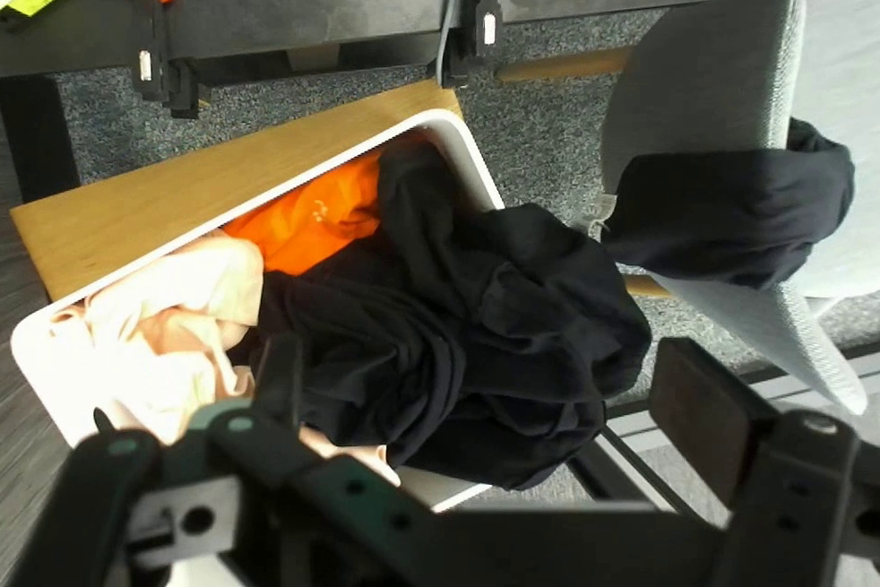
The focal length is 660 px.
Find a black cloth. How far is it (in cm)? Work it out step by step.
Pixel: (729, 210)
Edges: (716, 152), (747, 286)
Size in the image = sqrt((747 - 716)^2 + (286 - 152)^2) = 138 px
Physical size: about 11.5 cm
Depth = focal length * physical size / size in the image = 660 * 11.5 / 138 = 55.0 cm
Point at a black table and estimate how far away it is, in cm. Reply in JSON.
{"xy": [335, 19], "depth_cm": 47.1}
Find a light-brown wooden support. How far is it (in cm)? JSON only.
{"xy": [165, 202], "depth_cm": 62.8}
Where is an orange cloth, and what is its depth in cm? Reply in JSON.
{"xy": [317, 216], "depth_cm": 59.9}
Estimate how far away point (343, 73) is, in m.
1.233
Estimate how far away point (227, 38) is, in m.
0.471
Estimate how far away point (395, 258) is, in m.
0.567
